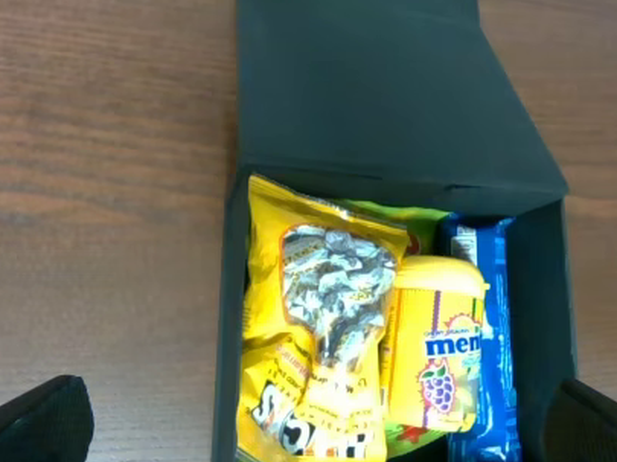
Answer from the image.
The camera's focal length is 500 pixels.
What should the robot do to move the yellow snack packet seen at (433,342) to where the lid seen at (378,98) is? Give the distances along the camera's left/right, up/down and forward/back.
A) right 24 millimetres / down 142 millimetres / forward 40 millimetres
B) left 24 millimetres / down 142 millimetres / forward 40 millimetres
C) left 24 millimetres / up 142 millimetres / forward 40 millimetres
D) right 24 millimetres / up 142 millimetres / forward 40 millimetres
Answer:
C
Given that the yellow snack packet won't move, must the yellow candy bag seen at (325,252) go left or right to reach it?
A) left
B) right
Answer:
B
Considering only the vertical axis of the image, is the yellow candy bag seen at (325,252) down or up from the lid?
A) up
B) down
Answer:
B
